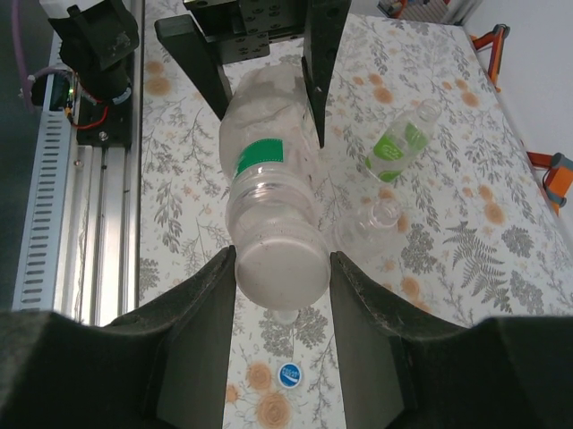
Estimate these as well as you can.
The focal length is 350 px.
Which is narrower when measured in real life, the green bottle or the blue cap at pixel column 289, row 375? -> The blue cap.
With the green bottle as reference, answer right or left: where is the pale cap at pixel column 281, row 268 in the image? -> Left.
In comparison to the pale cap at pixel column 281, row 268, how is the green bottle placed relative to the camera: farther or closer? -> Farther.
